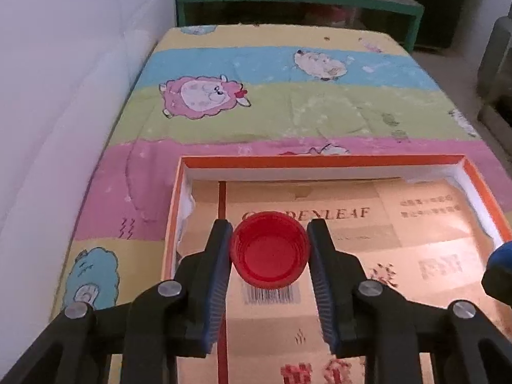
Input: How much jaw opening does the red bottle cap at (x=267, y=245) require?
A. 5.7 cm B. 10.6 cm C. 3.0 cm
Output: C.
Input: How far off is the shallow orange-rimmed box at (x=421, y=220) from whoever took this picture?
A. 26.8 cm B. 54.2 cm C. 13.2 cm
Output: A.
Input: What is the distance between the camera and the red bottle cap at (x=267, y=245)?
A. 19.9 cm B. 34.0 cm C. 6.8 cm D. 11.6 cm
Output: D.
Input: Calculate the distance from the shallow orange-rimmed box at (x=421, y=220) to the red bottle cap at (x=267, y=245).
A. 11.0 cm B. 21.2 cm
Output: B.
